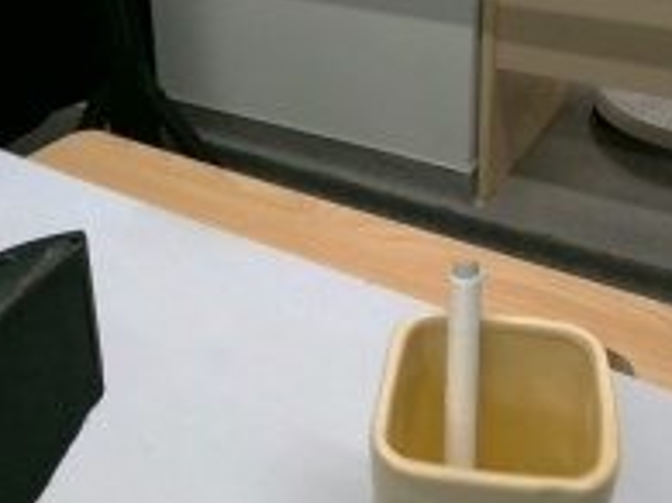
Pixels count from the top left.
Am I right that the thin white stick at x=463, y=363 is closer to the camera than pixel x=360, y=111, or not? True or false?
true
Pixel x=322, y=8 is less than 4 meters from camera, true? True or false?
true
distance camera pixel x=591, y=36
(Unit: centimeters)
138.5
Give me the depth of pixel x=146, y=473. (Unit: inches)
15.2
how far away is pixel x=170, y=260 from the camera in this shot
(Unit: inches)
21.0
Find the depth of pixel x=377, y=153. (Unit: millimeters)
1783
